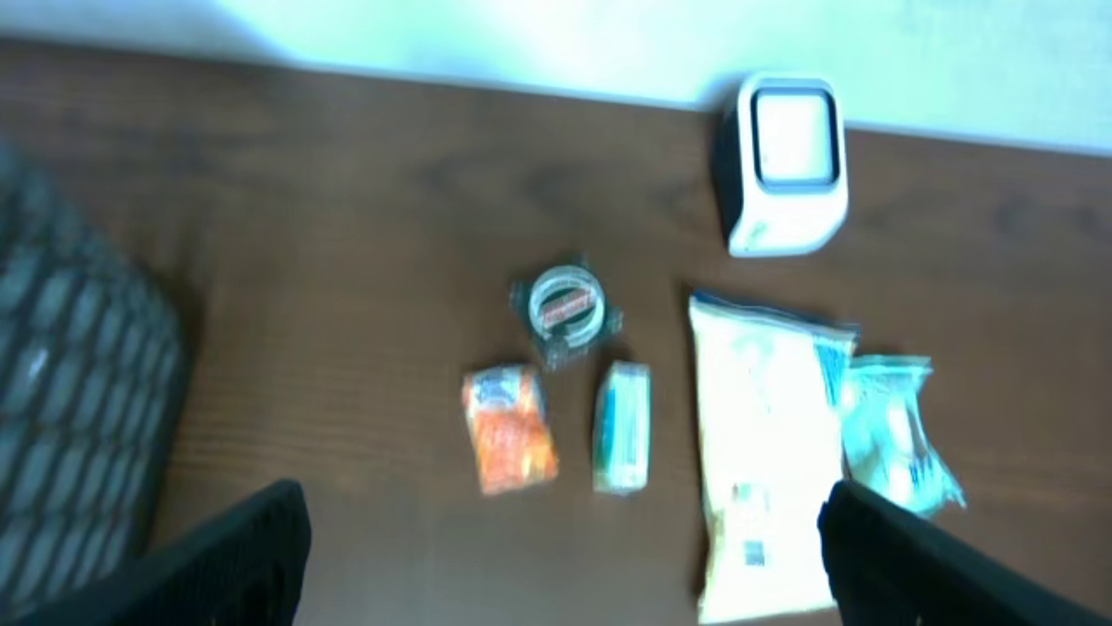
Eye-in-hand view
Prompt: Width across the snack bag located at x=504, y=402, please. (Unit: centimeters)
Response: 5.0 cm

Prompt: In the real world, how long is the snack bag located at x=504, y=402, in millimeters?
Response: 88 mm

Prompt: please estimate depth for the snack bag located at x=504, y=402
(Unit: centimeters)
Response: 39.0 cm

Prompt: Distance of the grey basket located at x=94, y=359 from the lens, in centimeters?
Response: 27.4 cm

